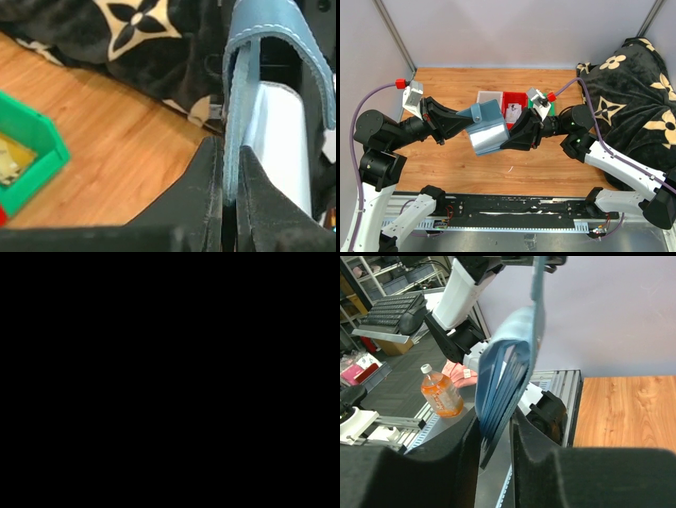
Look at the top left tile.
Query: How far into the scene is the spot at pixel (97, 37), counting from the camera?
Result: 30.5 inches
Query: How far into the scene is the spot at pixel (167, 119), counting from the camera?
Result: 32.0 inches
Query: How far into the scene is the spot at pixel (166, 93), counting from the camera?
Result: 31.4 inches
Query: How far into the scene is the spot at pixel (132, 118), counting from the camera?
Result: 31.4 inches
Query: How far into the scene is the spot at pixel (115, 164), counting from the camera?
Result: 28.5 inches
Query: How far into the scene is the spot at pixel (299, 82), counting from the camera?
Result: 10.0 inches
